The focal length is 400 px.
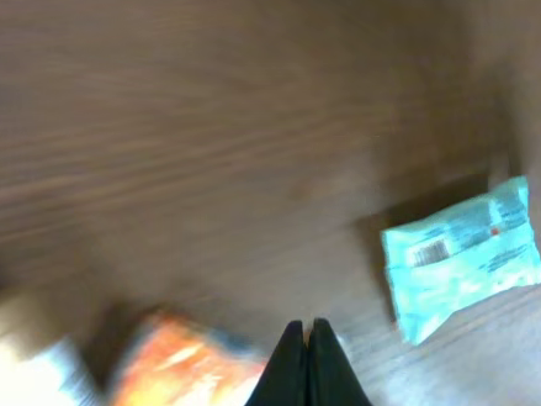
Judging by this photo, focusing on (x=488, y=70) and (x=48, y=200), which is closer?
(x=48, y=200)

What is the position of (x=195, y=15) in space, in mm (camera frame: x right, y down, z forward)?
(-40, -101, 219)

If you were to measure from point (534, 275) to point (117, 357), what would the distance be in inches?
11.24

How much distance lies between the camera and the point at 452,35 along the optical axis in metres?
0.275

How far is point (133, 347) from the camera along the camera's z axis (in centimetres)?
20.8

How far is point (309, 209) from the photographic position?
24.9 cm

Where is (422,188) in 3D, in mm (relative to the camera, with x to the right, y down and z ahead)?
(108, -10, 275)

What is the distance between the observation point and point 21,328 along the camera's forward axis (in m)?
0.168

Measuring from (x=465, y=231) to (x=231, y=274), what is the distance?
6.16 inches

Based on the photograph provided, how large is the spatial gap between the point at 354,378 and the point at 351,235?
0.641ft

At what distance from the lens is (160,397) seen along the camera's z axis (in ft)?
0.657

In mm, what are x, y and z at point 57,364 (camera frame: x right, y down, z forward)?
(-88, 67, 176)

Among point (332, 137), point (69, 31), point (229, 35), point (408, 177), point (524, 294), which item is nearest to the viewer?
point (69, 31)

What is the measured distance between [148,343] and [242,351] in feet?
0.162

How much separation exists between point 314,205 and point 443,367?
16.7cm

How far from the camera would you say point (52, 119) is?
0.203m

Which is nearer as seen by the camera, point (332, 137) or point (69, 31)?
point (69, 31)

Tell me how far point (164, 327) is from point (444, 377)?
0.218m

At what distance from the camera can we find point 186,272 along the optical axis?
0.747 ft

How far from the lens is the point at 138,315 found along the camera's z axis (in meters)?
0.222

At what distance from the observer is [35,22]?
19.8 cm

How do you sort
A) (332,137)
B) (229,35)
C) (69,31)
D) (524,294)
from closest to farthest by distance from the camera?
1. (69,31)
2. (229,35)
3. (332,137)
4. (524,294)

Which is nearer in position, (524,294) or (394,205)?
(394,205)
